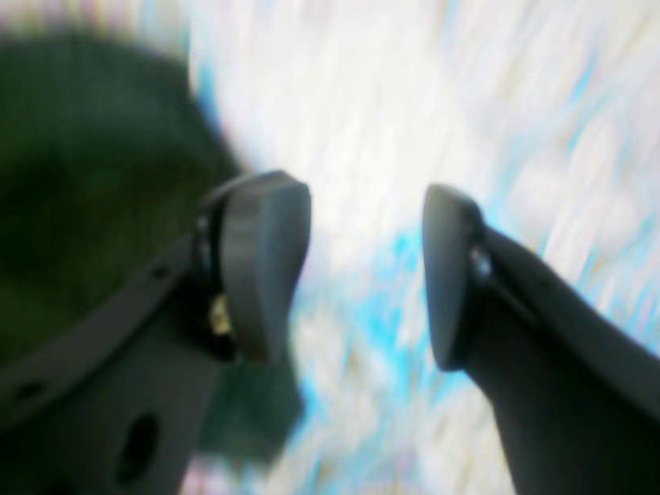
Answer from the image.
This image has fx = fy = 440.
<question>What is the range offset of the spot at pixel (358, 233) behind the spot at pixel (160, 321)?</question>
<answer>142 mm</answer>
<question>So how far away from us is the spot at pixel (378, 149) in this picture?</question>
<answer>215 mm</answer>
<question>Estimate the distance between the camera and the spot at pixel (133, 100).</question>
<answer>191 mm</answer>
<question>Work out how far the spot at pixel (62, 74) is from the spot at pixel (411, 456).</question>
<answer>245 mm</answer>
